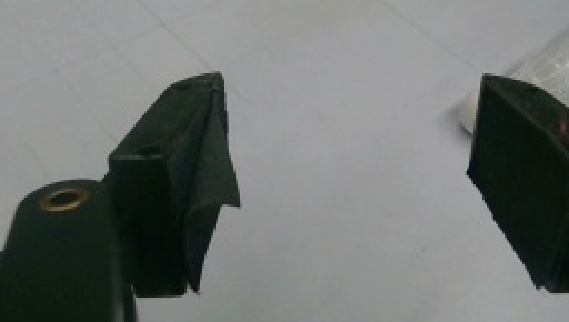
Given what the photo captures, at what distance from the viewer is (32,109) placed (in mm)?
228

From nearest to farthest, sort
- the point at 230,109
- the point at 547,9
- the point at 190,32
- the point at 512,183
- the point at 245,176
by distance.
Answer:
the point at 512,183 → the point at 245,176 → the point at 230,109 → the point at 190,32 → the point at 547,9

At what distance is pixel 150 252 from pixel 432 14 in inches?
10.52

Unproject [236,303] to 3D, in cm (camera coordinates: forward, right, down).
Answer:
(18.3, -1.7, 5.2)

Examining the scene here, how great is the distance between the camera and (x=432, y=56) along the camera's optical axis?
0.273 metres

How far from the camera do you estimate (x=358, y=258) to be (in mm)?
197

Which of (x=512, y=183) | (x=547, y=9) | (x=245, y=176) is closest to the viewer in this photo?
(x=512, y=183)

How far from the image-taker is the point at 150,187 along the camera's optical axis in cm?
7.9

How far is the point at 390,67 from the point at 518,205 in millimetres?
187

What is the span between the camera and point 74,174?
21.0 centimetres

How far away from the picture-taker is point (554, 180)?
0.257ft

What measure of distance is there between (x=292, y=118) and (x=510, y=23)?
0.170 meters

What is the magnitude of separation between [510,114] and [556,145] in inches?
0.57

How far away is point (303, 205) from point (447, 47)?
14.3 cm

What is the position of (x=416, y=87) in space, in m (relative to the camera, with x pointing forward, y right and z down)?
(0.257, 0.072, -0.040)

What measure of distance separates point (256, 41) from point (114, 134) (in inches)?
3.68

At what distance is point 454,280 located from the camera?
0.194 metres

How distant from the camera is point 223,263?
0.192 metres

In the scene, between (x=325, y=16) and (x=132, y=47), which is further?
(x=325, y=16)

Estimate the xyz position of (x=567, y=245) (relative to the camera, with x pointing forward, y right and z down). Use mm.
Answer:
(78, 48, 14)

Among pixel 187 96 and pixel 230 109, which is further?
pixel 230 109

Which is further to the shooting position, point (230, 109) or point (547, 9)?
point (547, 9)

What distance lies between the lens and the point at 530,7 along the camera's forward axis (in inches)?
12.25
